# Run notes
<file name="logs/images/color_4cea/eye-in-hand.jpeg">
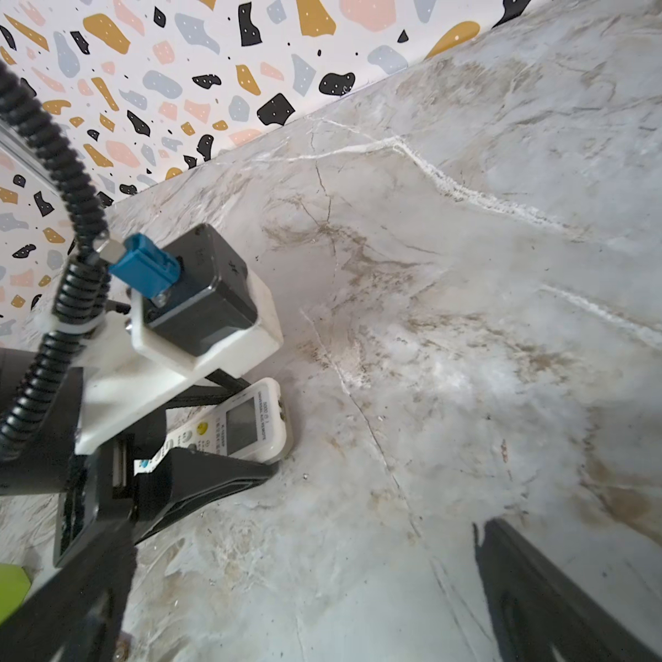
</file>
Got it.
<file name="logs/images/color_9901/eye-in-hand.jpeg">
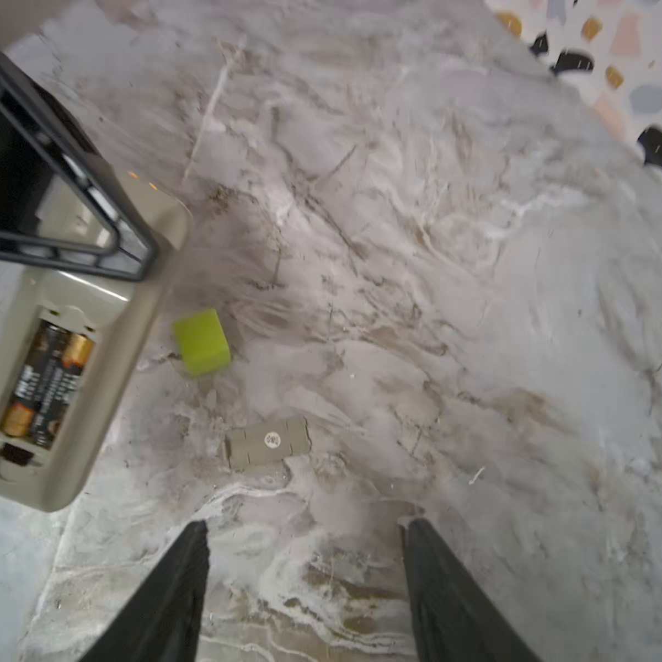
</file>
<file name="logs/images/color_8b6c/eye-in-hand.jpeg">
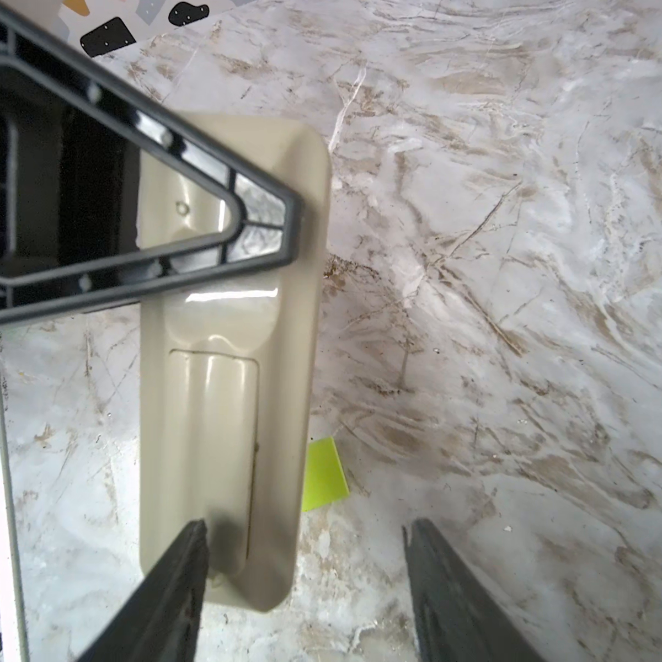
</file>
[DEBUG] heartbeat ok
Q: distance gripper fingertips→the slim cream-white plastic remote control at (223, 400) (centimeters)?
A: Approximately 3.9 cm.
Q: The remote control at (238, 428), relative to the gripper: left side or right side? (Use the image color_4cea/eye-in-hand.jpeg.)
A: Left.
